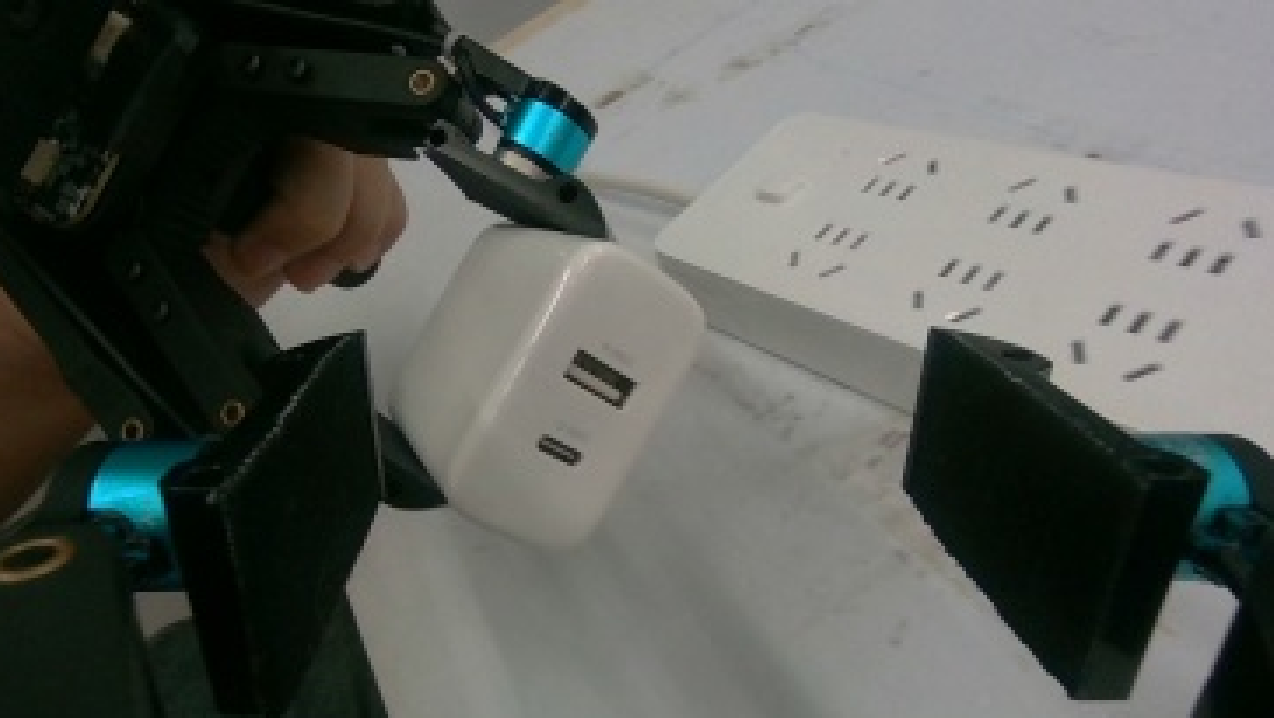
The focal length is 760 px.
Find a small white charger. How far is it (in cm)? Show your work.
Pixel: (554, 348)
Edge pixels: (462, 512), (615, 244)
Apparent size = sqrt((615 - 462)^2 + (512 - 244)^2) = 309 px
Actual size ≈ 5.0 cm
Distance from the camera = focal length * actual size / apparent size = 760 * 5.0 / 309 = 12.3 cm
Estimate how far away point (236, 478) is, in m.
0.073
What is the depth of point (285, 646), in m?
0.082
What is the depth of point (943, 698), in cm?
17.0
